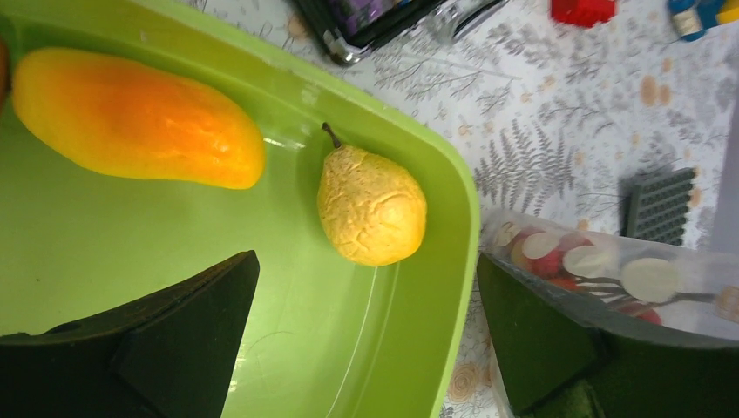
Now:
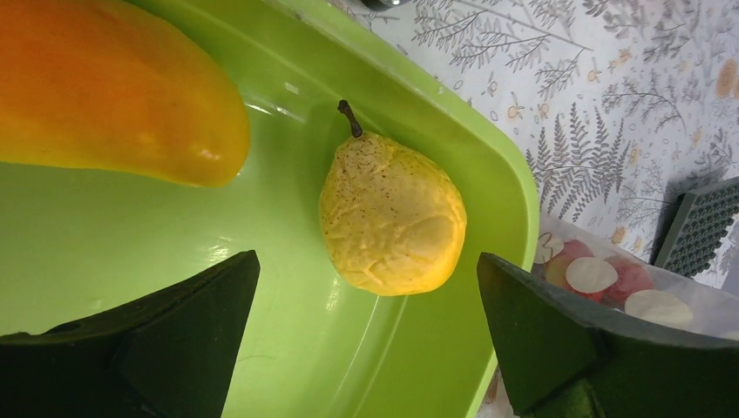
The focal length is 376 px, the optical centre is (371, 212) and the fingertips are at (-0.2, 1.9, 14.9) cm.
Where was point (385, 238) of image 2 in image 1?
[363, 212]
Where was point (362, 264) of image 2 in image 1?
[351, 235]
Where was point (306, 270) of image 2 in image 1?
[312, 256]
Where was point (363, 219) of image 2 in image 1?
[347, 202]
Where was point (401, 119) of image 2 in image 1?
[370, 136]
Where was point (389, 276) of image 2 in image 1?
[371, 242]
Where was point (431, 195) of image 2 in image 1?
[393, 181]
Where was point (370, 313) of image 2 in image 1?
[371, 284]
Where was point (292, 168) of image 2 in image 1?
[295, 177]
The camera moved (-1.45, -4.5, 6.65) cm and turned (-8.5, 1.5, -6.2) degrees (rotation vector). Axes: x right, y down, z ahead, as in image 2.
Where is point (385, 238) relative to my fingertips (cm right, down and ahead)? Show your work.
Match in image 1: (363, 212)
Lens distortion: small
Without the rotation = (363, 212) rotated by (8.5, -1.5, 6.2) degrees = (356, 154)
Disparity in y = 154 - 238 = -84 px
Pixels from centre = 154 - 212 = -58 px
Depth = (focal length * move down - pixels from centre * move ahead) / disparity = (376 * (-4.5) - (-58) * 6.65) / (-84) = (-1692 - (-385.7)) / (-84) = -1306.3 / (-84) = 15.6 cm
Right of the camera = (x - centre x) * depth / focal length = (385 - 371) * 15.6 / 376 = 0.6 cm
Down from the camera = (y - centre y) * depth / focal length = (238 - 212) * 15.6 / 376 = 1.1 cm
From the fingertips = (right, down, depth) - fingertips = (0.6, 1.1, 15.6) - (-0.2, 1.9, 14.9) = (0.8, -0.8, 0.7) cm
Would closing now pinch that exact spot? maybe
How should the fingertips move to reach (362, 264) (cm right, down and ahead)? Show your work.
Match in image 1: (351, 235)
Lens distortion: small
Without the rotation = (351, 235) rotated by (8.5, -1.5, 6.2) degrees = (342, 176)
Disparity in y = 176 - 264 = -88 px
Pixels from centre = 176 - 212 = -36 px
Depth = (focal length * move down - pixels from centre * move ahead) / disparity = (376 * (-4.5) - (-36) * 6.65) / (-88) = (-1692 - (-239.4)) / (-88) = -1452.6 / (-88) = 16.5 cm
Right of the camera = (x - centre x) * depth / focal length = (362 - 371) * 16.5 / 376 = -0.4 cm
Down from the camera = (y - centre y) * depth / focal length = (264 - 212) * 16.5 / 376 = 2.3 cm
From the fingertips = (right, down, depth) - fingertips = (-0.4, 2.3, 16.5) - (-0.2, 1.9, 14.9) = (-0.2, 0.4, 1.6) cm
Would closing now pinch that exact spot? maybe
